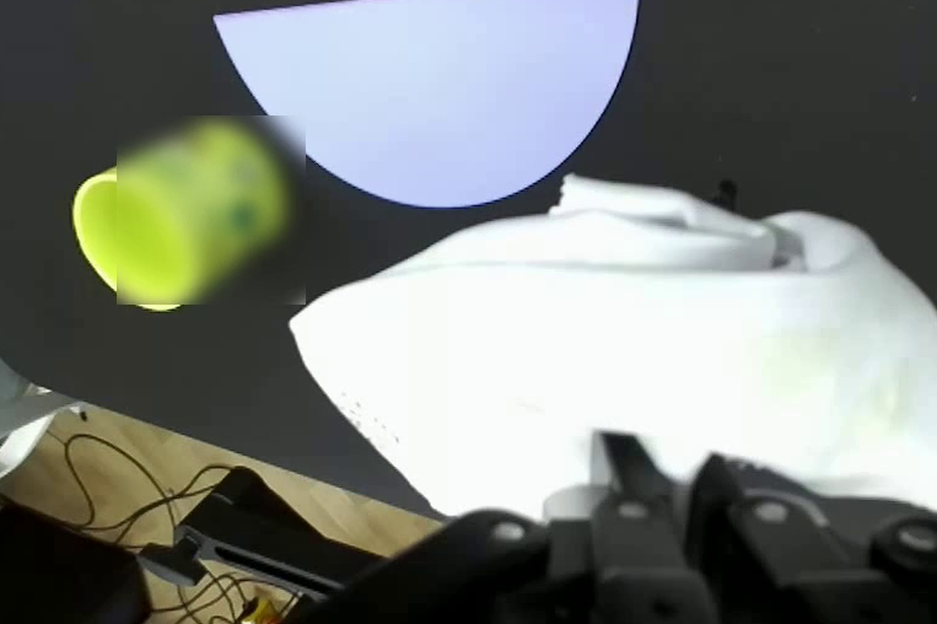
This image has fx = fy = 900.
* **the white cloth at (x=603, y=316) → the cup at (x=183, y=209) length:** 41 cm
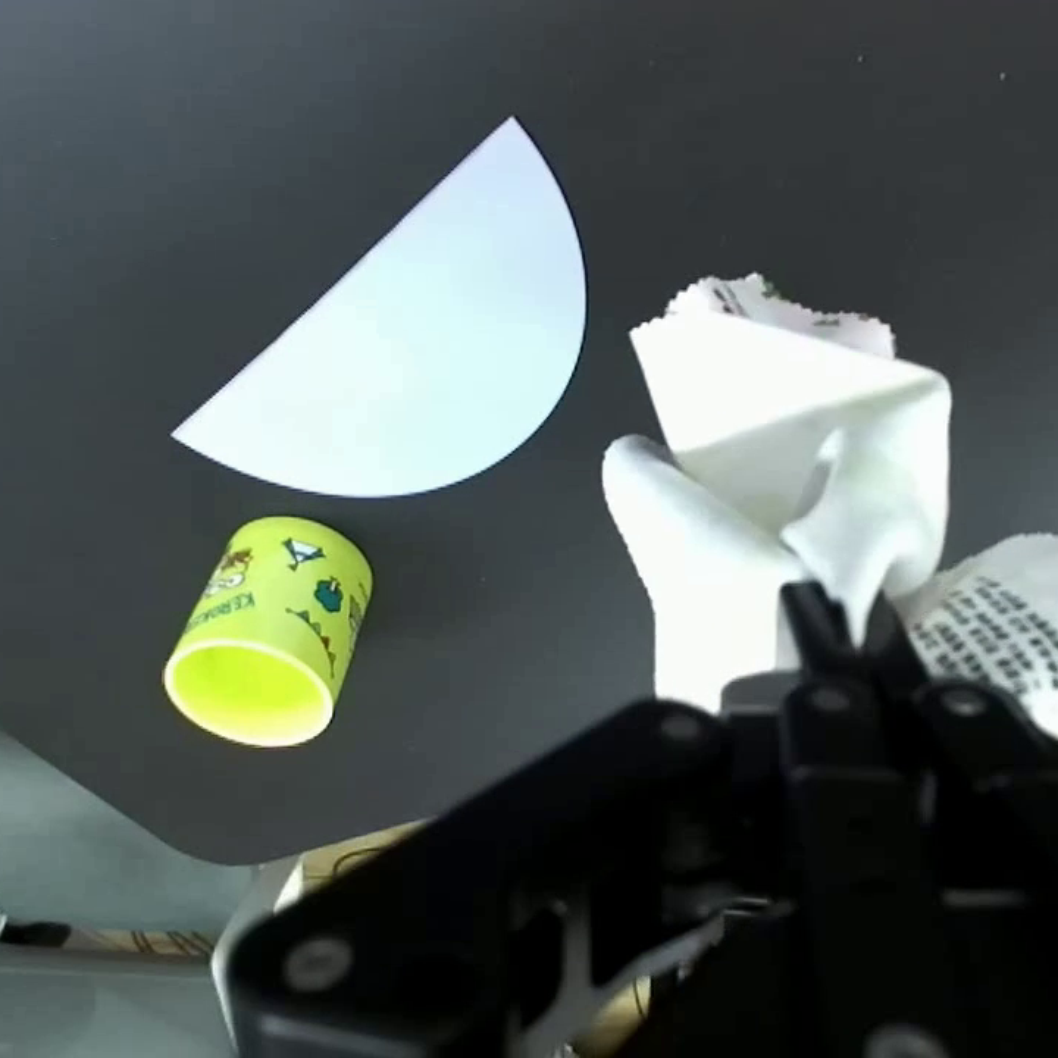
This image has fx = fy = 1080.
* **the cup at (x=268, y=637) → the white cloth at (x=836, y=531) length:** 44 cm
